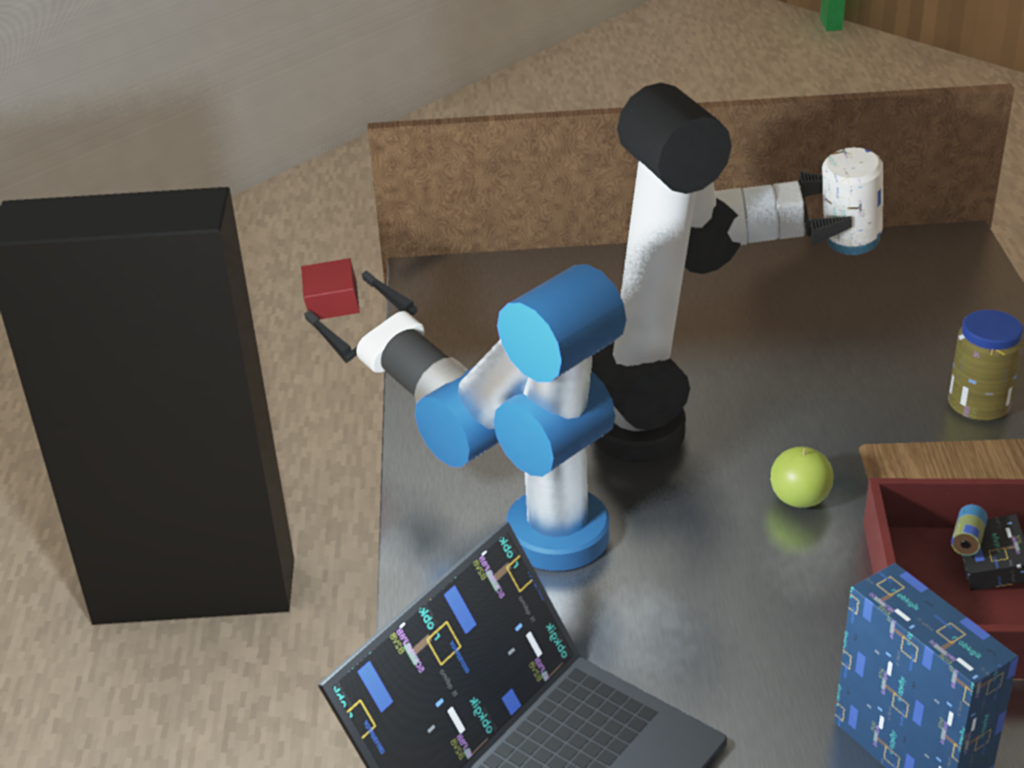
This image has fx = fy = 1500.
### The jar @ (854, 198) — how wide is it in reality?
0.08 meters

### How far should the jaws open to grab the block @ (330, 288)?
0.07 meters

### Not the pixel distance, the real one: how far is the jar @ (854, 198) from the block @ (330, 288)?
0.70 meters

